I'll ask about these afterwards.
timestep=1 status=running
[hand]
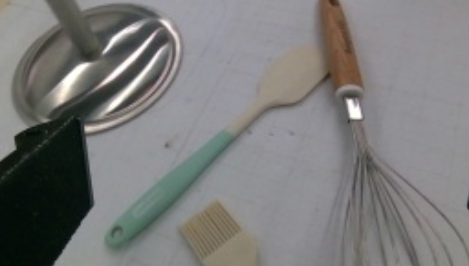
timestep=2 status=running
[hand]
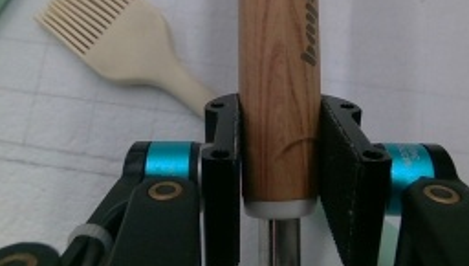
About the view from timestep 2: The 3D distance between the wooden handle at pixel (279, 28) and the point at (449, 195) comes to 4.8 cm.
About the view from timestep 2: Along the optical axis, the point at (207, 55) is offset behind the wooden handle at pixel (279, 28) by 5.9 cm.
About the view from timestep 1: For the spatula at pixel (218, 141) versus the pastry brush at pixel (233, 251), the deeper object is the spatula.
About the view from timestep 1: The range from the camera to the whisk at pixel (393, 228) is 23.7 cm.
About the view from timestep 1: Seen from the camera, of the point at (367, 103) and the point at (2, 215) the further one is the point at (367, 103).
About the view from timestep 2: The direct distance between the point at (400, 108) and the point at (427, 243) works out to 8.8 cm.
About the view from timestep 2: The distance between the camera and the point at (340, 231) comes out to 8.2 cm.
